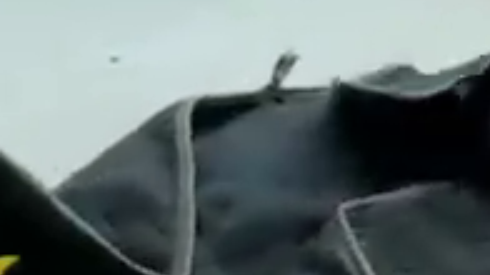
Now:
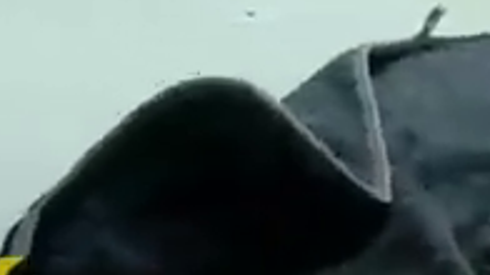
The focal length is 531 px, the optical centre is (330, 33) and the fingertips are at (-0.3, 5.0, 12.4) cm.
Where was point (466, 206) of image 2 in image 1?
out of view
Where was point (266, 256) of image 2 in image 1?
out of view
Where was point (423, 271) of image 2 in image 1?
out of view
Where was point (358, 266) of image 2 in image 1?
out of view
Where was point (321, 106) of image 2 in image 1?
[139, 164]
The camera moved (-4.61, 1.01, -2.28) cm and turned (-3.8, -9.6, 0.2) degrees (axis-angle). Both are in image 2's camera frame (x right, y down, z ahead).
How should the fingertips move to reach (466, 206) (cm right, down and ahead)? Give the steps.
Match in image 1: out of view, so can't triangulate
Depth ≈ 24.5 cm
Right of the camera ≈ 6.7 cm
Down from the camera ≈ 8.5 cm
From the fingertips = (right, down, depth) - fingertips = (6.7, 8.5, 24.5) - (-0.3, 5.0, 12.4) = (7.0, 3.5, 12.1) cm
Is that point where the fingertips would close? no
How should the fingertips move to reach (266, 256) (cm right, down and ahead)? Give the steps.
Match in image 1: out of view, so can't triangulate
Depth ≈ 19.5 cm
Right of the camera ≈ -2.5 cm
Down from the camera ≈ 8.8 cm
From the fingertips = (right, down, depth) - fingertips = (-2.5, 8.8, 19.5) - (-0.3, 5.0, 12.4) = (-2.2, 3.8, 7.1) cm
Is that point where the fingertips would close? no
